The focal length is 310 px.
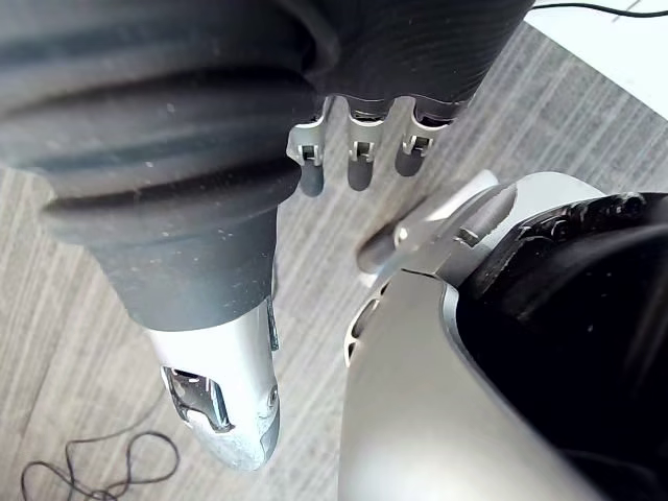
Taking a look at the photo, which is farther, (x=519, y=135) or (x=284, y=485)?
(x=284, y=485)

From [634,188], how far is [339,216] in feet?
1.725

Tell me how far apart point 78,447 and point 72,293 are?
0.390m

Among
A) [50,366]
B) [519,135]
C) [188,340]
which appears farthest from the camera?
[50,366]

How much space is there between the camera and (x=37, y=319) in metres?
0.710

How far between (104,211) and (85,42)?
0.020 meters

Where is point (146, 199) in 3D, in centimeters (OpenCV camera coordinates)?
(-2.5, -0.9, 4.4)

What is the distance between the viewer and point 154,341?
6.4 centimetres

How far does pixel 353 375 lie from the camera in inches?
2.56

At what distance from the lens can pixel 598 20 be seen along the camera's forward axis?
0.485m

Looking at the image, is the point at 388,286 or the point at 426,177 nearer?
the point at 388,286

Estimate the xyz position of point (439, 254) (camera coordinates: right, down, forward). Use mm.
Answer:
(54, -4, 149)

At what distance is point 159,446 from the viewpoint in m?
0.740

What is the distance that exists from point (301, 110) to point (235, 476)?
88.7cm

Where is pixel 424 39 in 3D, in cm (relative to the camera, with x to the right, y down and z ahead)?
(2.0, -4.5, 6.3)

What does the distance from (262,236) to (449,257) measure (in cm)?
11.1

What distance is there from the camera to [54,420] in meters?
0.754

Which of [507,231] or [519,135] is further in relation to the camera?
[519,135]

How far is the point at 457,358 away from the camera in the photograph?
0.154ft

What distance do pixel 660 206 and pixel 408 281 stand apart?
0.329ft

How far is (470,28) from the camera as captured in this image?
0.202 feet

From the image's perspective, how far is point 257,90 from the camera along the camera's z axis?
0.139 feet

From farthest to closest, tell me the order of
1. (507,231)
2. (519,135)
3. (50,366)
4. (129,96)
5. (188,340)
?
(50,366), (519,135), (507,231), (188,340), (129,96)
